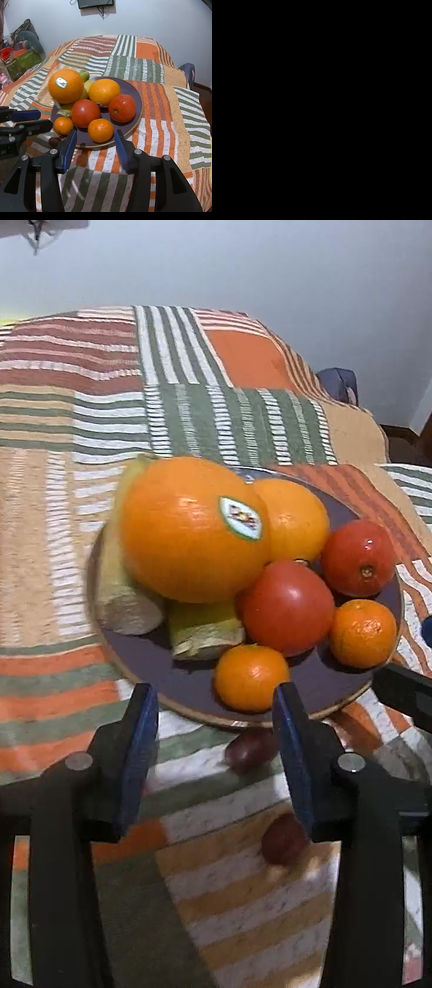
what is distance of the dark purple plate at (137, 96) to the camera
[cm] Number only.
Answer:
19.5
If I drew a straight line from point (167, 64) to the dark purple plate at (137, 96), how long would it be? [cm] Number only.
Answer:
32.6
Which lies at a shorter distance from the camera: point (167, 64) or point (103, 141)?
Answer:
point (103, 141)
